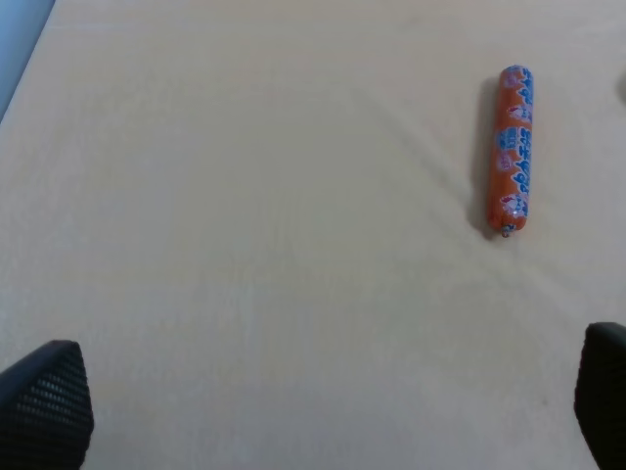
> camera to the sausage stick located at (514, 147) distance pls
436 millimeters
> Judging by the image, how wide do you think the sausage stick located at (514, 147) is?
27 millimeters
